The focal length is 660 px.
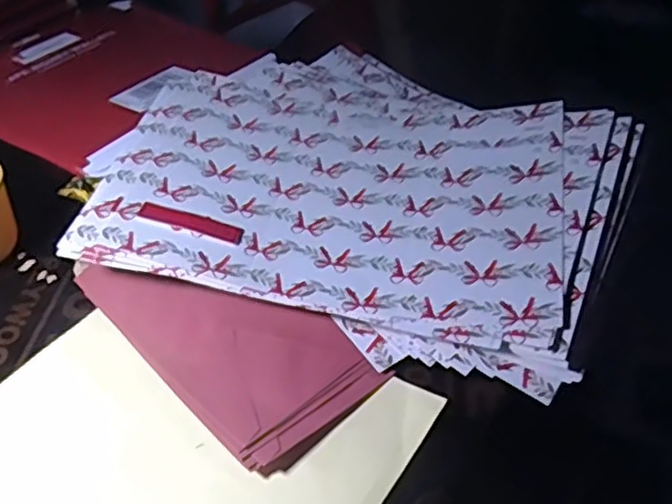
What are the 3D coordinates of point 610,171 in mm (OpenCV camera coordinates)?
(163, -48, 391)

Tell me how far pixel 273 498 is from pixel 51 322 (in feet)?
0.61

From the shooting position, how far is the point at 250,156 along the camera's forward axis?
0.44 m

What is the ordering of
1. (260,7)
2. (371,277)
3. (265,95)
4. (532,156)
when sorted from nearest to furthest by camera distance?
(371,277)
(532,156)
(265,95)
(260,7)

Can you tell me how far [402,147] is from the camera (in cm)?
44.9

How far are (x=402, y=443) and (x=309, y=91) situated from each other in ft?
0.91

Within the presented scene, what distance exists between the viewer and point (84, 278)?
424 mm

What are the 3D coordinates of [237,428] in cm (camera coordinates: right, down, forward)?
(-5.0, 8.9, 33.2)

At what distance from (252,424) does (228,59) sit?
0.36m

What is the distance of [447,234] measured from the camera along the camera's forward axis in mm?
393

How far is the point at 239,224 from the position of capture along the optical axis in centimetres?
40.0

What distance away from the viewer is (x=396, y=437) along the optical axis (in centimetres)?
33.8

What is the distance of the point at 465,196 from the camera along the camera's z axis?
409mm

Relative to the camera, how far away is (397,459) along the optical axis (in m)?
0.33

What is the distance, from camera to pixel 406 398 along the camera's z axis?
1.157 ft

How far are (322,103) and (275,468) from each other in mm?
272

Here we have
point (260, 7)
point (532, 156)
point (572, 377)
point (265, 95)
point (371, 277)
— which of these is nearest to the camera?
point (572, 377)

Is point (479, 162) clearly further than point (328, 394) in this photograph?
Yes

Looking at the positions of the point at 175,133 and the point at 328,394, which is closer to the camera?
the point at 328,394

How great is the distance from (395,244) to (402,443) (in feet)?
0.39

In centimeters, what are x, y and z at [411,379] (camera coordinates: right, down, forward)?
(4.1, 7.0, 36.1)

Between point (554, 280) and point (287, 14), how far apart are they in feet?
3.56

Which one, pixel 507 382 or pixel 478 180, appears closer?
pixel 507 382
